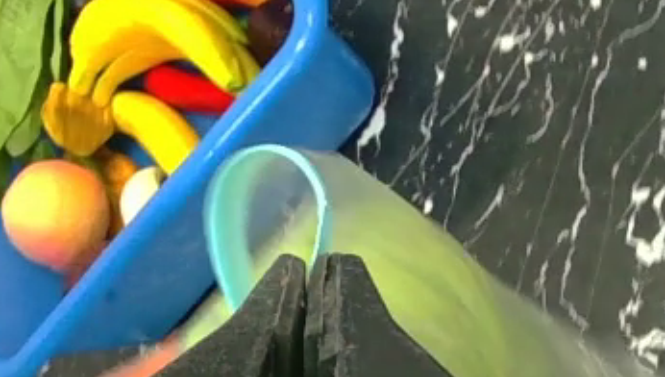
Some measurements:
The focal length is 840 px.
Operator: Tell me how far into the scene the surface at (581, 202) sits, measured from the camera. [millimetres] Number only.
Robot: 448
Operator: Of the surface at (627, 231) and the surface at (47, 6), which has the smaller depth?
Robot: surface at (627, 231)
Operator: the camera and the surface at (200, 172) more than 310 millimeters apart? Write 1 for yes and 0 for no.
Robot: 1
